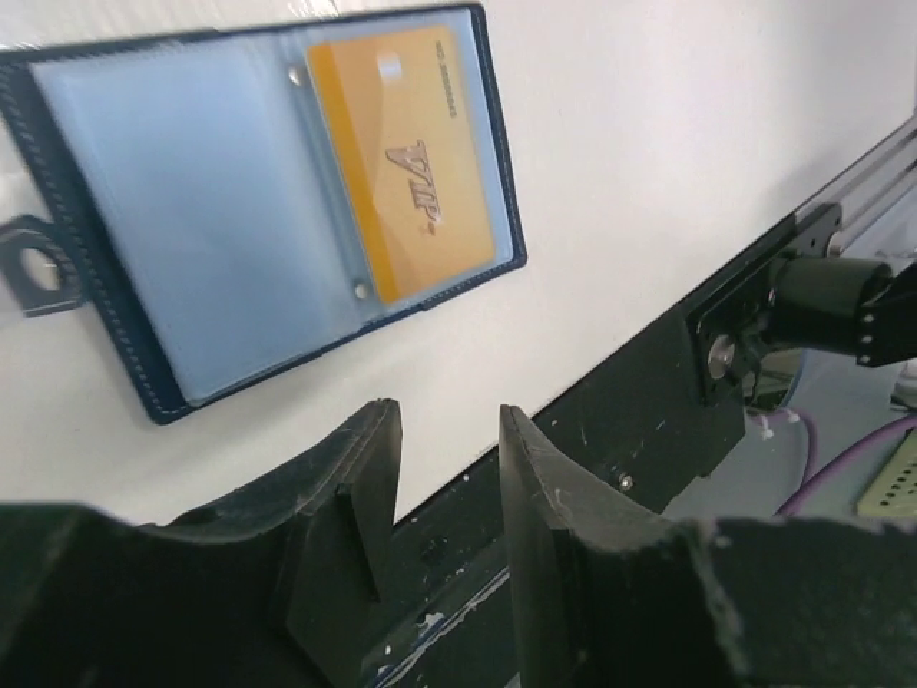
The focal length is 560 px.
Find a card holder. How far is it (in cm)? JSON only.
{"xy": [272, 192], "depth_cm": 17.3}
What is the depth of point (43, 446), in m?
0.16
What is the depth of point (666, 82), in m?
0.28
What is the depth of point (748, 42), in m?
0.32
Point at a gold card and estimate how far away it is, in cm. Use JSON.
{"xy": [390, 89], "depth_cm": 18.8}
